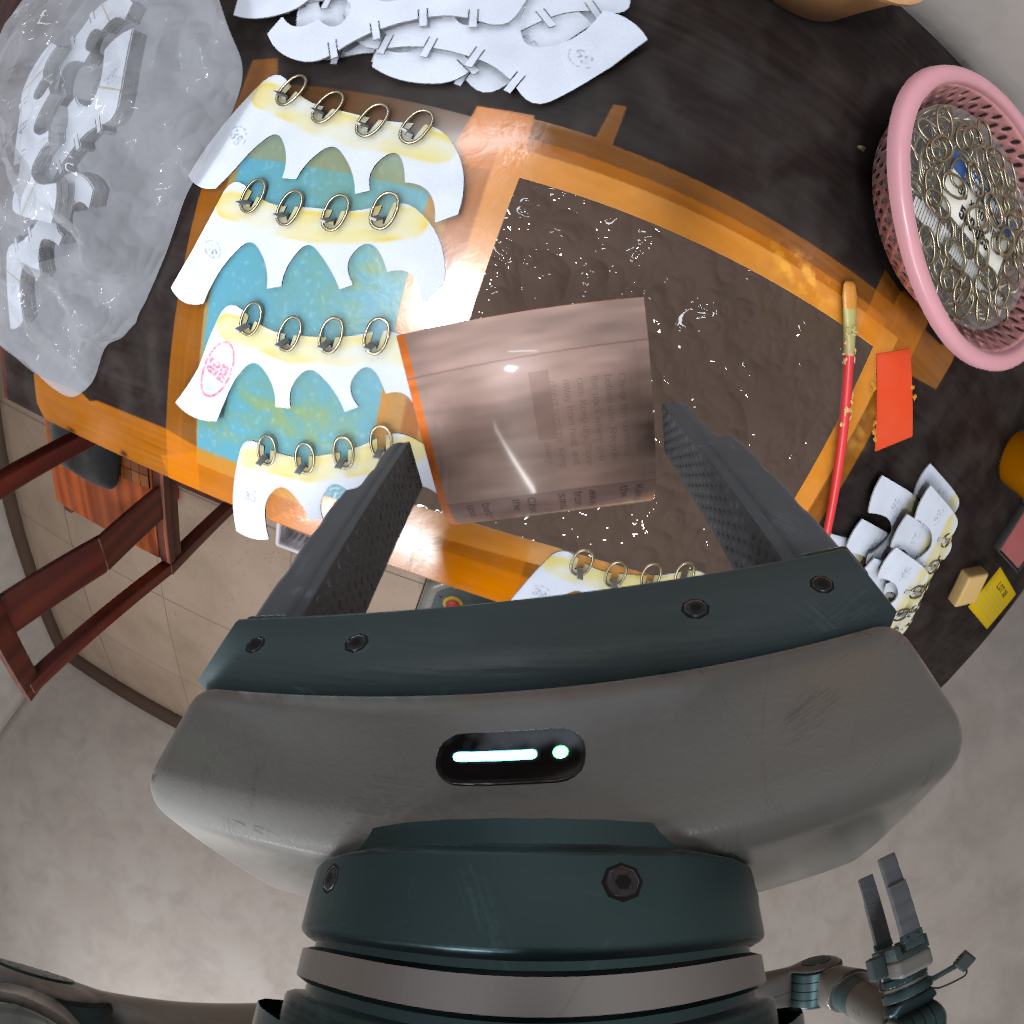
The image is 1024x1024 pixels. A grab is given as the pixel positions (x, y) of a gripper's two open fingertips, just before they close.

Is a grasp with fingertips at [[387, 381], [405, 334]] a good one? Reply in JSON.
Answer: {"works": false, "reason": "misses"}

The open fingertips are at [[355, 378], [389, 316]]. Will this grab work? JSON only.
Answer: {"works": true}

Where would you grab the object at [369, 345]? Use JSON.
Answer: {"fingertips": [[348, 322], [402, 359]]}

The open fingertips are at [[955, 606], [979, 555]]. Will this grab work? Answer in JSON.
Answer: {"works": true}

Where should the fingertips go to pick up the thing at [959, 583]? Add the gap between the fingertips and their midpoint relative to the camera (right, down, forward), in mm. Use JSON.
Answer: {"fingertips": [[951, 607], [980, 554]], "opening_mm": 88, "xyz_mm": [595, 92, 395]}

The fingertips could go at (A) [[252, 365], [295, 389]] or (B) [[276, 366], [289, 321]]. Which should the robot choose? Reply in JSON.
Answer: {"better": "B", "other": "misses"}

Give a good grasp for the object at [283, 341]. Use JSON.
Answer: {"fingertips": [[268, 334], [309, 349]]}

